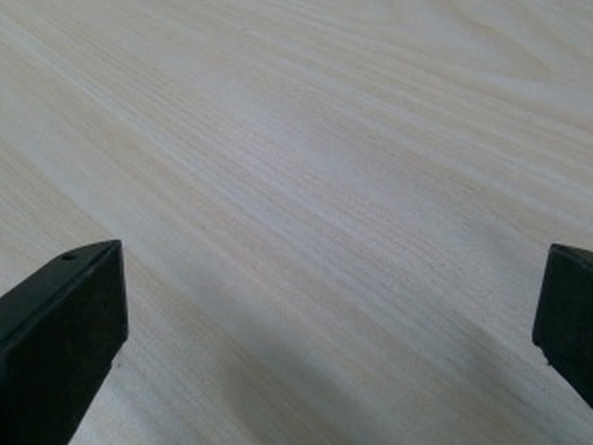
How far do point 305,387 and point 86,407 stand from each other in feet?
0.185

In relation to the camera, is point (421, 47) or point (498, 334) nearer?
point (498, 334)

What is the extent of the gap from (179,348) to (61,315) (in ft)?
0.196

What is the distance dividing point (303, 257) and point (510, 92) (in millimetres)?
90

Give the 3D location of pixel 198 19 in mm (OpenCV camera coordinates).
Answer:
(-41, -84, 181)

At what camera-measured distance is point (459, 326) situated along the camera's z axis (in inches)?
4.62

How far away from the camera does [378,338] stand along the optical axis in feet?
0.387

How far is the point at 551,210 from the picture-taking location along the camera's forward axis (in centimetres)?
12.9

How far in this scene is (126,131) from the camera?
0.158 metres

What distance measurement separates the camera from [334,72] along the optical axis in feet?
0.526

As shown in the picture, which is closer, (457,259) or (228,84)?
(457,259)

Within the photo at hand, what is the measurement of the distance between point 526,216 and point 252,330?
0.085m

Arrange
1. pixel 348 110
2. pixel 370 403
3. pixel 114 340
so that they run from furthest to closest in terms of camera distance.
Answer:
pixel 348 110 → pixel 370 403 → pixel 114 340

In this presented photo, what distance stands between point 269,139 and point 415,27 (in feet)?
0.237

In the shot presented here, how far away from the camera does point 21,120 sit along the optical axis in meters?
0.166

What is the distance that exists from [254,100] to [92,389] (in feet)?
0.367

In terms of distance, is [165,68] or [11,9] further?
[11,9]

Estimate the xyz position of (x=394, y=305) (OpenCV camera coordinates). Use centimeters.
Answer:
(2.7, 2.3, 12.1)

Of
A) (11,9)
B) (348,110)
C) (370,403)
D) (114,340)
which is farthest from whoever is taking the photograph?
(11,9)

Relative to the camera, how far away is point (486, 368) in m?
0.112

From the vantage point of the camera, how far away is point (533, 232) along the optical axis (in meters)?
0.127

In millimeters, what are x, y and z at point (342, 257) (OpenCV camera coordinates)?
(13, 10, 129)

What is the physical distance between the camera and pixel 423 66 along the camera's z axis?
6.22 inches
